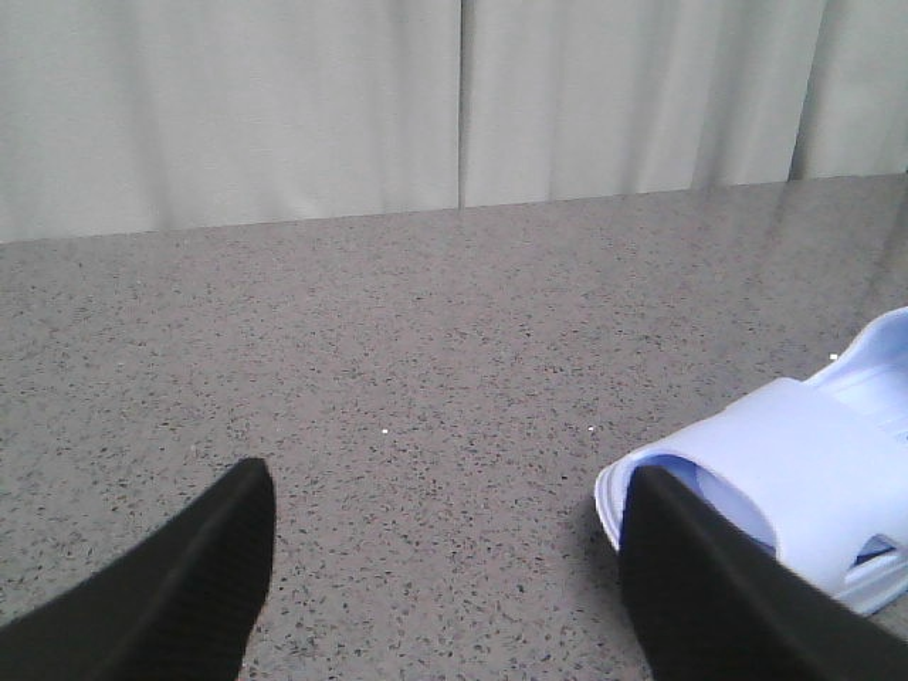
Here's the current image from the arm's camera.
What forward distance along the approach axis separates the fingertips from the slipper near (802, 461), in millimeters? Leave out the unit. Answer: 135
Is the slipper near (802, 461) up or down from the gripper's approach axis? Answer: down
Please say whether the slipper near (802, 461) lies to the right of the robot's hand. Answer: yes
